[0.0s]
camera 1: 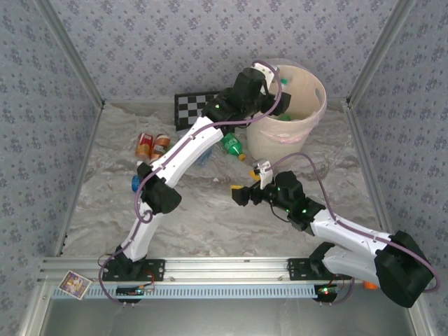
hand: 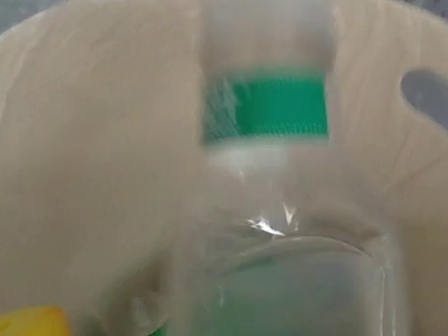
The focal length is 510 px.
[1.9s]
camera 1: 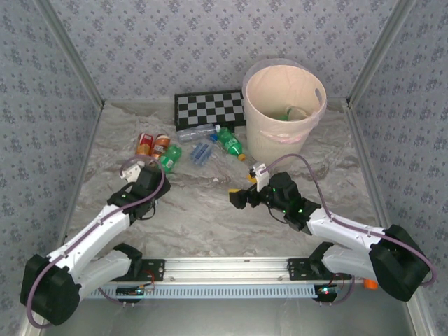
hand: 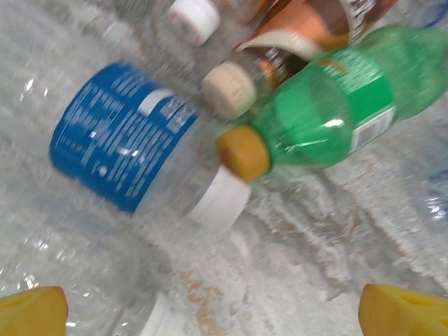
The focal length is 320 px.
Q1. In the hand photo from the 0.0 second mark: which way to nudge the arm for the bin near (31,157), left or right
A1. It's left for the bin near (31,157).

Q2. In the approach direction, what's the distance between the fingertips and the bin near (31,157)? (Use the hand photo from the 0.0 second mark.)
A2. 4.9 inches or so.

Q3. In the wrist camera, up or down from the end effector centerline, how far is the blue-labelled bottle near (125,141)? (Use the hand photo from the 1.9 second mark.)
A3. Go 1.2 inches up.

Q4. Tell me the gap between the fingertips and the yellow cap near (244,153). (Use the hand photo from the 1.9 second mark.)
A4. Approximately 3.5 inches.

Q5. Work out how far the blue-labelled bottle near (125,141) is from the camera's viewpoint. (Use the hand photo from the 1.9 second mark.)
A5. 5.2 inches or so.

